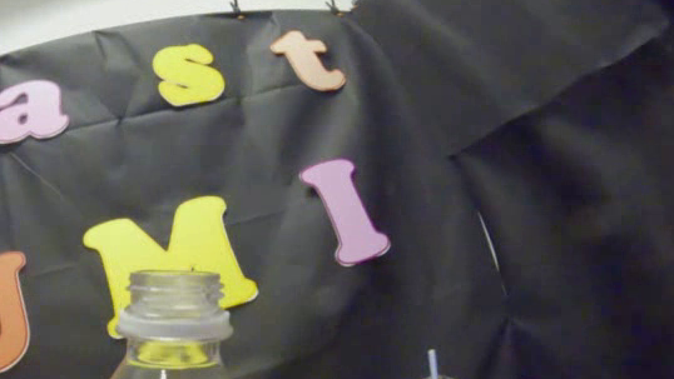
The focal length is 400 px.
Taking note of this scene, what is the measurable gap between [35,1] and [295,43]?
36.51 inches

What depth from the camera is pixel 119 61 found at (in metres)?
1.00

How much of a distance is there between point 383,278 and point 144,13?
1.19 metres

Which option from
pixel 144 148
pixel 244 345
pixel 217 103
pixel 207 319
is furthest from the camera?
pixel 217 103

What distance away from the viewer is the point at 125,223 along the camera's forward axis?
2.659 ft

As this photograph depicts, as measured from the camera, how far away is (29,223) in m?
0.71

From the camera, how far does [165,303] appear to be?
0.300 ft

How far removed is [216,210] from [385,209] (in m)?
0.46

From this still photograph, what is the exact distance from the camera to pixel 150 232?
2.715ft

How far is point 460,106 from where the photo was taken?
118.6 cm

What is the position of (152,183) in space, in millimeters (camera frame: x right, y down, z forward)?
(-427, -27, 882)

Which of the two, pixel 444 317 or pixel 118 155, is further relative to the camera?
pixel 444 317

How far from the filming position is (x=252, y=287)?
2.814 feet

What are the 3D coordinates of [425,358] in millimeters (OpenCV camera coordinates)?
(269, 476, 978)

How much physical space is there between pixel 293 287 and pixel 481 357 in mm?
648

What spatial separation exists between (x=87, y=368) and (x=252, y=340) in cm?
36.6

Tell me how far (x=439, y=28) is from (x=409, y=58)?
0.20m

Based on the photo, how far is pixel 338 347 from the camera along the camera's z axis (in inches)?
34.78

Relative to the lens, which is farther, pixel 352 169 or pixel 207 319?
pixel 352 169

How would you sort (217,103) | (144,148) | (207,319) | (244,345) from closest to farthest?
(207,319) < (244,345) < (144,148) < (217,103)

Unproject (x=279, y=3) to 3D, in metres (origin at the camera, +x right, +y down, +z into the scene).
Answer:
(-0.121, -0.819, 1.379)

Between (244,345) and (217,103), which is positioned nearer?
(244,345)

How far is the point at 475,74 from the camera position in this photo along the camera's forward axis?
42.78 inches
